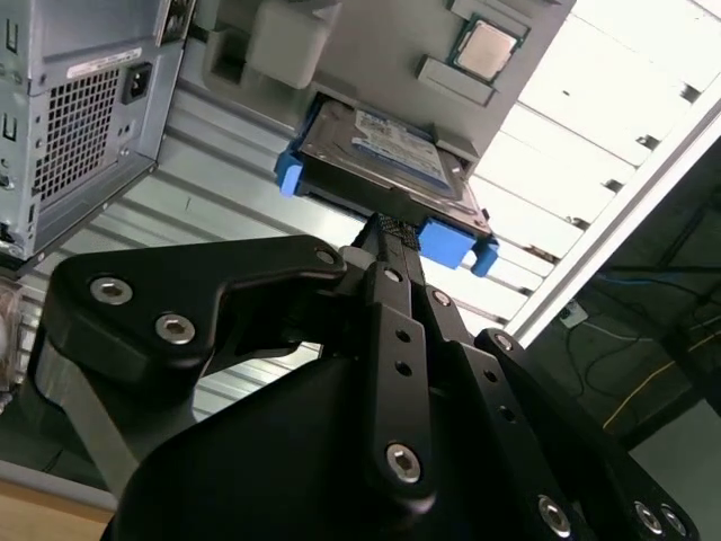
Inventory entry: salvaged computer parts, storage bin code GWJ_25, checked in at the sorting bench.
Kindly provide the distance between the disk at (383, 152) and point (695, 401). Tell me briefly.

Just about 1862 millimetres.

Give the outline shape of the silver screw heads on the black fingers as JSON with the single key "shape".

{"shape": "round"}

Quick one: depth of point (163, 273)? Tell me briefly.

Looks like 81 millimetres.

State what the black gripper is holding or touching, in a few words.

a hard drive with blue-tabbed bracket

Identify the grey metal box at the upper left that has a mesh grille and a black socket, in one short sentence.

It looks like a computer power supply unit.

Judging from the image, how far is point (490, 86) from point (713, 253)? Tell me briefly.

1356 millimetres or so.

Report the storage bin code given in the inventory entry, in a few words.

GWJ_25

